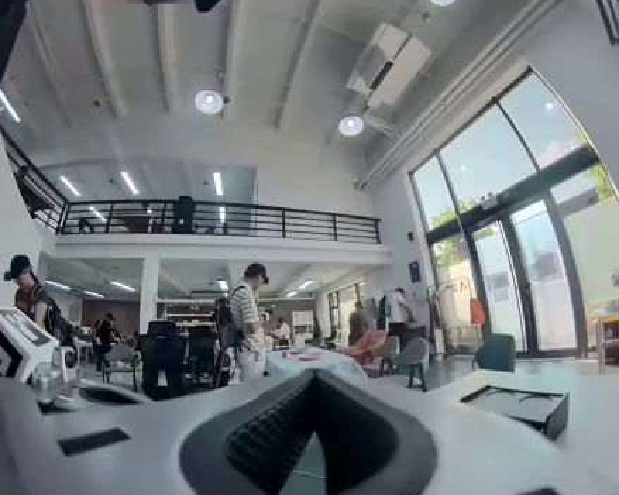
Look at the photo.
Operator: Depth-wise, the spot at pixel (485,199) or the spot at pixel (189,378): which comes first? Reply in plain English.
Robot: Comparing how far the spot at pixel (485,199) and the spot at pixel (189,378) are from the camera, the nearer is the spot at pixel (189,378).
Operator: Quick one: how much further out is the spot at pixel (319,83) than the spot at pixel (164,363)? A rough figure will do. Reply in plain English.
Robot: The difference in camera distance, the spot at pixel (319,83) minus the spot at pixel (164,363), is 2.7 m.
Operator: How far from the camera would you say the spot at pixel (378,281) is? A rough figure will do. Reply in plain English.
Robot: The distance between the lens and the spot at pixel (378,281) is 5.6 m.
